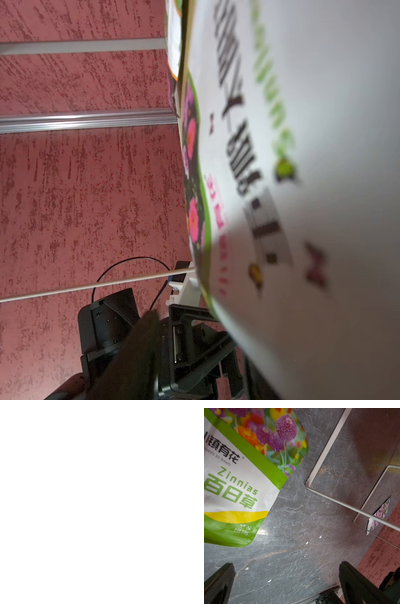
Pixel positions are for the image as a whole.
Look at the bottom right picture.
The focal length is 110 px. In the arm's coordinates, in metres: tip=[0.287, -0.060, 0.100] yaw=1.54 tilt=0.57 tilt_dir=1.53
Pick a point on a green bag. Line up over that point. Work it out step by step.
Green bag: at (212, 484)
Where the gripper would land: (254, 519)
Gap right in the image ≈ -0.037 m
Gap up in the image ≈ 0.055 m
Image right, in the arm's axes = (cos(yaw), sin(yaw)) = (cos(1.54), sin(1.54)) = (0.031, 1.000)
Image up, in the arm's axes = (-sin(yaw), cos(yaw)) = (-1.000, 0.031)
Move = gap right × image right + gap up × image up = -0.037 × (0.031, 1.000) + 0.055 × (-1.000, 0.031) = (-0.056, -0.035) m
New position = tip + move = (0.287, -0.060) + (-0.056, -0.035) = (0.231, -0.095) m
Length of the move = √((-0.056)² + (-0.035)²) = 0.066 m
Lined up to begin with (within 0.02 m)? 0.066 ≥ 0.02, so no
